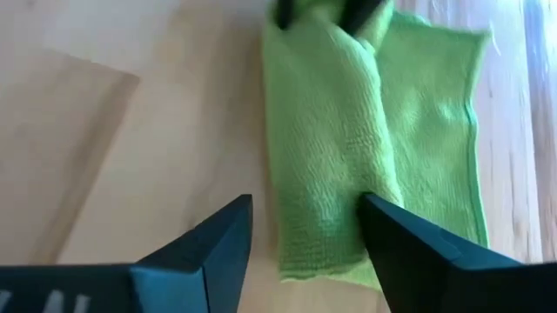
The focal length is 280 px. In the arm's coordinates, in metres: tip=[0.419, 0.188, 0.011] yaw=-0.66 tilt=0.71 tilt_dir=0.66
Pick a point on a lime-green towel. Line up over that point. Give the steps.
Lime-green towel: pixel (372, 130)
Where the gripper would land: (308, 205)
Offset right in the picture ≈ 0.023 m
Offset up in the picture ≈ 0.028 m
Picture right, in the arm's axes = (cos(yaw), sin(yaw)) = (cos(-0.66), sin(-0.66)) = (0.790, -0.613)
Picture up, in the arm's axes = (-sin(yaw), cos(yaw)) = (0.613, 0.790)
Move = offset right · picture right + offset up · picture up = 0.023 · (0.790, -0.613) + 0.028 · (0.613, 0.790) = (0.035, 0.008) m
New position = tip + move = (0.419, 0.188) + (0.035, 0.008) = (0.454, 0.196) m
Length of the move = √(0.035² + 0.008²) = 0.036 m
Lined up to begin with (within 0.02 m)? 0.036 ≥ 0.02, so no
